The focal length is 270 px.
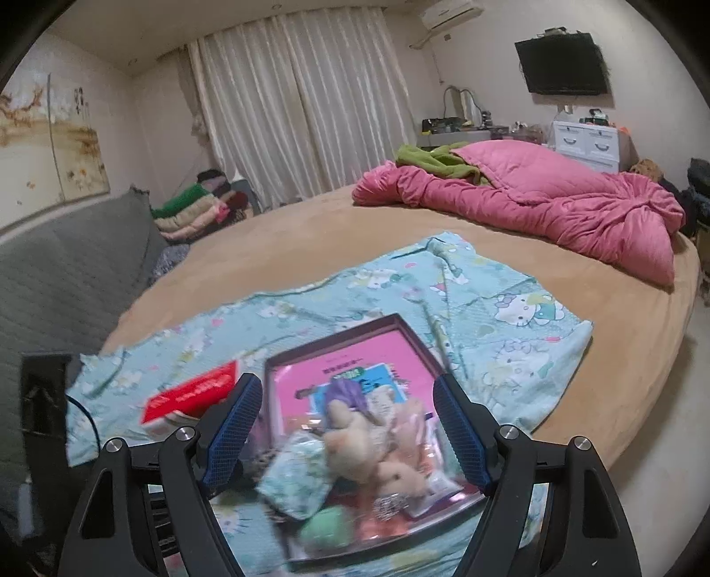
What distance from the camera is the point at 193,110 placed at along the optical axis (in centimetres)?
192.5

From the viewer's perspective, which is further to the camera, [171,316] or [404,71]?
[404,71]

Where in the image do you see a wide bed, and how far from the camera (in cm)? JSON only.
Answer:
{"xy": [311, 231], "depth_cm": 103.7}

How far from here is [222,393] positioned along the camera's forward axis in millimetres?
293

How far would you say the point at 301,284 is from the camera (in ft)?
2.20

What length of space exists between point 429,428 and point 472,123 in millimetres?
2839

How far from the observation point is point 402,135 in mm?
2704

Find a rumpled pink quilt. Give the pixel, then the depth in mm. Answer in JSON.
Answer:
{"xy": [555, 209], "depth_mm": 505}

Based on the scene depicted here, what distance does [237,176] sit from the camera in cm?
238.6

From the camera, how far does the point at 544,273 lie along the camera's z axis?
44.6 centimetres

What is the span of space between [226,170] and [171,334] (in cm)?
234.7

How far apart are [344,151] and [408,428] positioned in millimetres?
2980

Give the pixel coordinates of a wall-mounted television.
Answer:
(562, 65)

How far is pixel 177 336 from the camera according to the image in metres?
0.61

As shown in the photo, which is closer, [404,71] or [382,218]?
[382,218]

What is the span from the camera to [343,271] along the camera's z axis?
658 millimetres

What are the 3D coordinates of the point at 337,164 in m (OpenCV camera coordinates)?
(-0.142, -1.500, 2.670)

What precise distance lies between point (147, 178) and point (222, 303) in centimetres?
241.1

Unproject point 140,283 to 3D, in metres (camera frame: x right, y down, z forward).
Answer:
(-1.100, -0.108, 1.128)

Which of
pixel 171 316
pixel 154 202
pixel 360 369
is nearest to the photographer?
pixel 360 369
